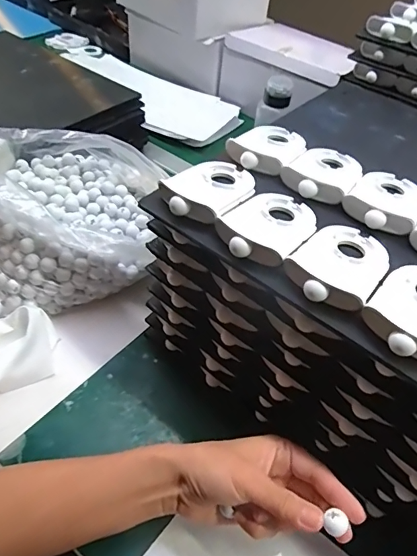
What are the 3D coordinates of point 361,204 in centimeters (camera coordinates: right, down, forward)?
(12.3, -5.9, 34.9)

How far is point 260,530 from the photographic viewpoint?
0.316 meters

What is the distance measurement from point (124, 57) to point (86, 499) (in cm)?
98.0

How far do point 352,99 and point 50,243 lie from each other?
38.3 centimetres

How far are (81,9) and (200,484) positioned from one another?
1.292m

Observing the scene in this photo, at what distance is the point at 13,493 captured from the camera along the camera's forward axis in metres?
0.322

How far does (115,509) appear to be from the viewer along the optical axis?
32.7 cm

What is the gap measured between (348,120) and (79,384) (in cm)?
40.2

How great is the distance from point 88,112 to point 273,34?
1.567 ft

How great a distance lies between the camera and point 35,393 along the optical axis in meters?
0.424

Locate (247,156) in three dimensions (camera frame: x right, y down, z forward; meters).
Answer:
(0.034, -0.107, 0.384)

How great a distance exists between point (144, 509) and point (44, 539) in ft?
0.249

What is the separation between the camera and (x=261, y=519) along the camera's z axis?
1.027 ft

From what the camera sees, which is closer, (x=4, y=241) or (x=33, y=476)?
(x=33, y=476)

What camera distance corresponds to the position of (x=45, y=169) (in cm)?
55.9

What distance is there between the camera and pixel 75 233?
45.8cm

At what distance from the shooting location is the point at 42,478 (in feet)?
1.080

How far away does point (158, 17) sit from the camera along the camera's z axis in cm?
91.6

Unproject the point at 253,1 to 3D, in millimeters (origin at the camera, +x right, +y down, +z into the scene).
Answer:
(86, -529, 833)

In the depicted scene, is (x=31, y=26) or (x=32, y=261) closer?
(x=32, y=261)

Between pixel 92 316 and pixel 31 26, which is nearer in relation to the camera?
pixel 92 316

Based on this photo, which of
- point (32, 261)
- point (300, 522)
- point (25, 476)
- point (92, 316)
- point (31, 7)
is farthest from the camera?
point (31, 7)

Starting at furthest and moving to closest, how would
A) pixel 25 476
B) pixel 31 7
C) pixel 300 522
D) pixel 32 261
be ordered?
pixel 31 7 → pixel 32 261 → pixel 25 476 → pixel 300 522
